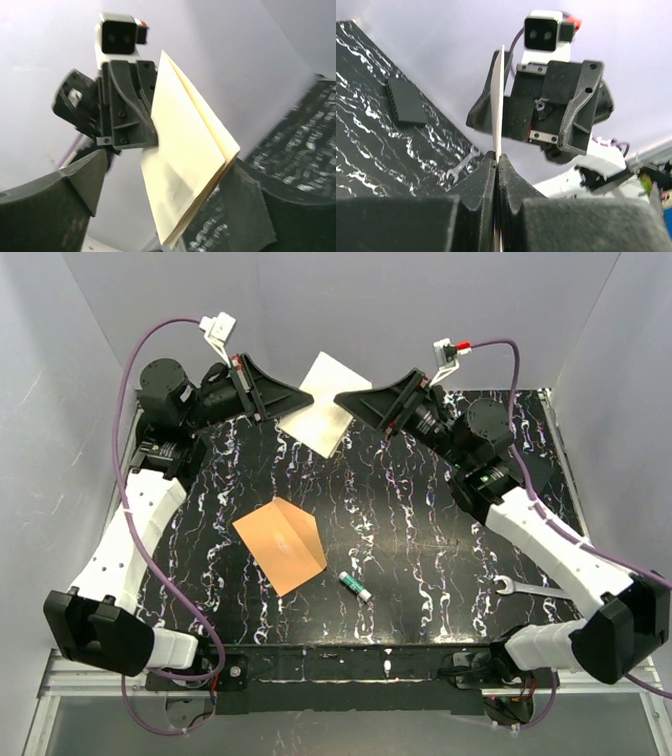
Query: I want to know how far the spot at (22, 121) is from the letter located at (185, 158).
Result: Approximately 0.711 m.
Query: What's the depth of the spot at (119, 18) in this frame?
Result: Approximately 0.265 m.
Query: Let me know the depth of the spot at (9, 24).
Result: Approximately 0.626 m.
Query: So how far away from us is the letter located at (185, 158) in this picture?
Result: Approximately 0.139 m.
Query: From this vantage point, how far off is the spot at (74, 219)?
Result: Approximately 0.099 m.
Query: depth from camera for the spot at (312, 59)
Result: Approximately 0.761 m.
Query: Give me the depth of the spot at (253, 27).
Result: Approximately 0.738 m.
